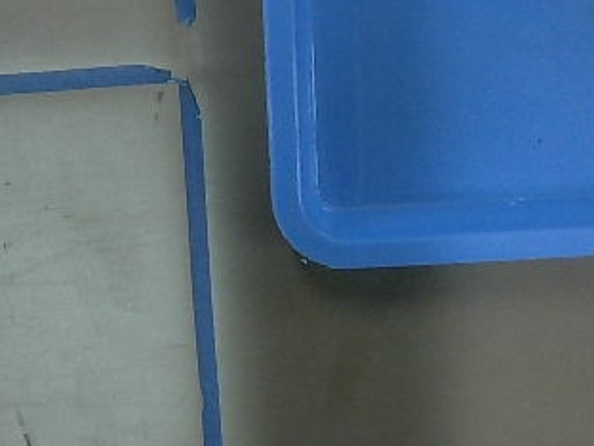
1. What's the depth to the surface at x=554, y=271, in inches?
Seen from the camera, the surface at x=554, y=271 lies at a depth of 18.8 inches.
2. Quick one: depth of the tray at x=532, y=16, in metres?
The camera is separated from the tray at x=532, y=16 by 0.447 metres.
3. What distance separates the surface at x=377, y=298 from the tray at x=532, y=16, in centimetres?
Between the surface at x=377, y=298 and the tray at x=532, y=16, the distance is 16.1 centimetres.
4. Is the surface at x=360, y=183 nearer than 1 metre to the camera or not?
yes
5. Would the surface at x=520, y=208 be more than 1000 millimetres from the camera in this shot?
no
